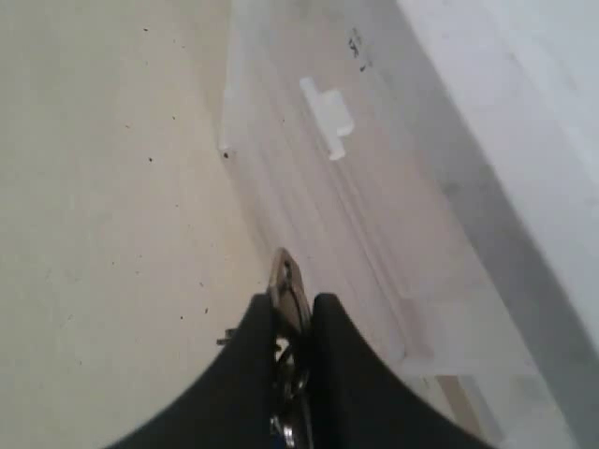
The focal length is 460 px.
Input: How much distance separates the camera from the spot at pixel 454,25, in centimetres? A rough figure will do. Just the number.
Output: 10
Input: Roughly how far is the spot at pixel 86,48 from the table @ 111,188 in the actual scene, in centimetres? A rough figure will do. Just the number.
Output: 11
Input: what depth is the table @ 111,188 at
(Unit: centimetres) A rough figure will do. Just the number.
Output: 30
Input: Estimate the extra distance from the camera to the spot at pixel 60,56 compared with the spot at pixel 502,181. (Unit: centimetres) A rough figure will do. Just the number.
Output: 24
Input: Out of the spot at pixel 28,184 and the spot at pixel 86,48, which is closer in?
Output: spot at pixel 28,184
Input: Estimate the real-world distance between the spot at pixel 502,181 and the spot at pixel 219,317. (Unit: centimetres) A rough figure will do. Just the number.
Output: 22
Input: Distance of the spot at pixel 454,25 relative to the spot at pixel 60,56, in centimetres? A rough figure will do. Just the number.
Output: 31
Input: At what distance from the camera does the spot at pixel 219,317 appear, in centimetres? A rough figure will do. Just the number.
Output: 28
